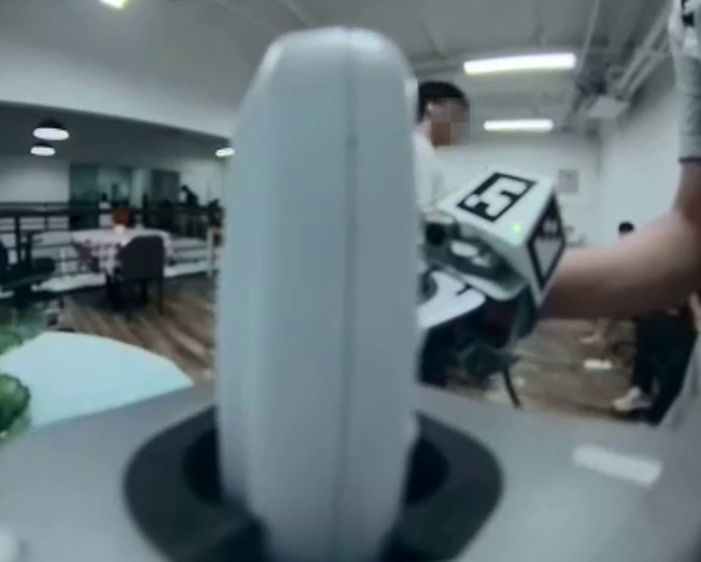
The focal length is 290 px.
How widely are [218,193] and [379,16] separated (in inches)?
176.12

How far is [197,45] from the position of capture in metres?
2.861

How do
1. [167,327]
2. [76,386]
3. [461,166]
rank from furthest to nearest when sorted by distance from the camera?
1. [461,166]
2. [167,327]
3. [76,386]

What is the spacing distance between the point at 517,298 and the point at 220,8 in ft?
14.845

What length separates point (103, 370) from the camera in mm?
537

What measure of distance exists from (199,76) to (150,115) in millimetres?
955

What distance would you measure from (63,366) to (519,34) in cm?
518.3

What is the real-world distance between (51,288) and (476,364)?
3.905 m

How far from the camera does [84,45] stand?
174.7 cm

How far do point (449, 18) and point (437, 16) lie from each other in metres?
0.159

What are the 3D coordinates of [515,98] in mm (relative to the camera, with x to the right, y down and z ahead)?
(3266, -3265, 4622)

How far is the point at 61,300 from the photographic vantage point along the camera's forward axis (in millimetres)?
2258

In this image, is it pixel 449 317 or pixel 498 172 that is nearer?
pixel 449 317

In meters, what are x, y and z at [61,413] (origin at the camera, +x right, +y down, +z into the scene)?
(-0.519, 0.282, 0.385)

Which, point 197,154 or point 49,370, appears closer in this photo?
point 49,370

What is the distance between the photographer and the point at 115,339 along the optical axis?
1.951 meters

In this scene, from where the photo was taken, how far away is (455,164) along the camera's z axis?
5961 millimetres

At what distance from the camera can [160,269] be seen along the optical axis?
237.7 centimetres

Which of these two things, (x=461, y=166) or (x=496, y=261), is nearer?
(x=496, y=261)

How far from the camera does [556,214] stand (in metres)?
0.188

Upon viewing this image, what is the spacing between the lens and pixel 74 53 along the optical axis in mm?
1705

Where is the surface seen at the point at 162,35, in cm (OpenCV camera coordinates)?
(-234.5, -307.6, 242.2)

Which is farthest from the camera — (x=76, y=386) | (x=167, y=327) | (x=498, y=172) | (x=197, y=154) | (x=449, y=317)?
(x=197, y=154)
